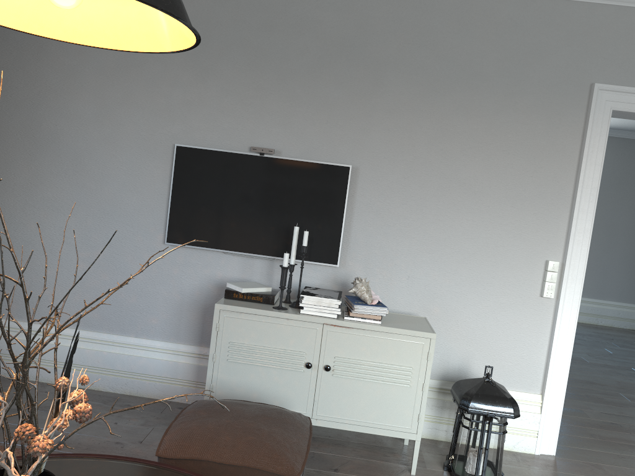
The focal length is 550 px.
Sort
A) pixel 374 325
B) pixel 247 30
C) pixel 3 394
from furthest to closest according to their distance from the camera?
pixel 247 30
pixel 374 325
pixel 3 394

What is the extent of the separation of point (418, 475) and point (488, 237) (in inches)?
54.6

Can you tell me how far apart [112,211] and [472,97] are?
2268 mm

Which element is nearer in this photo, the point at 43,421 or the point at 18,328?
the point at 43,421

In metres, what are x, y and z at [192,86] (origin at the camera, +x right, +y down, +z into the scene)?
(-0.75, -0.89, 3.30)

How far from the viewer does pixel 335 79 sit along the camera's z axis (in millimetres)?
3241

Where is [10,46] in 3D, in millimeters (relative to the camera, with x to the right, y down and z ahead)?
(-1865, -1145, 3344)

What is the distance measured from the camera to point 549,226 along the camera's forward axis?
10.6ft

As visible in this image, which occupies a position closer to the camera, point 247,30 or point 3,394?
point 3,394

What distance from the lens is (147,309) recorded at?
3414mm

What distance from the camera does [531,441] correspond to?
3.29 metres

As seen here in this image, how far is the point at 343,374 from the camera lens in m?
2.84

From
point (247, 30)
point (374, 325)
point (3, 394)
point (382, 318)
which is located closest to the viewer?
point (3, 394)

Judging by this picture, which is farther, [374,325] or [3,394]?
[374,325]

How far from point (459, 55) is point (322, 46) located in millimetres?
798

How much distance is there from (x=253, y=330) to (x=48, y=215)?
157cm

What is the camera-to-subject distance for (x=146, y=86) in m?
3.31

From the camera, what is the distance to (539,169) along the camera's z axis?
3.21m

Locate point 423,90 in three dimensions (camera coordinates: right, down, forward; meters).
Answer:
(0.62, -0.84, 3.21)

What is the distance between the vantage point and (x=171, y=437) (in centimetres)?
209

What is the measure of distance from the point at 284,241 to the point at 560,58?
191 cm

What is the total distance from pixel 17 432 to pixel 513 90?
3026mm

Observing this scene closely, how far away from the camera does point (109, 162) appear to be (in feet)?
11.0
